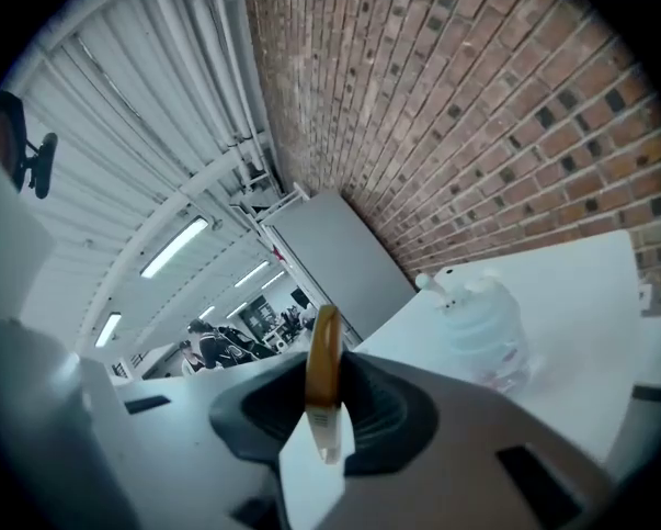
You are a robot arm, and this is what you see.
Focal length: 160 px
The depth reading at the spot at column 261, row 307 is 4.75 m.
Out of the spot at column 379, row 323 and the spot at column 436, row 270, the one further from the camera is the spot at column 379, row 323.
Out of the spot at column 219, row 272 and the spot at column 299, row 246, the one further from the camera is the spot at column 219, row 272.
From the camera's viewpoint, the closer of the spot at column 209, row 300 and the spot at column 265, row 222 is the spot at column 265, row 222.
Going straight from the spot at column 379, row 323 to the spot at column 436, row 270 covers 0.47 m.
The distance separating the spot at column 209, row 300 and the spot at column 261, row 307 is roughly 1.55 m.
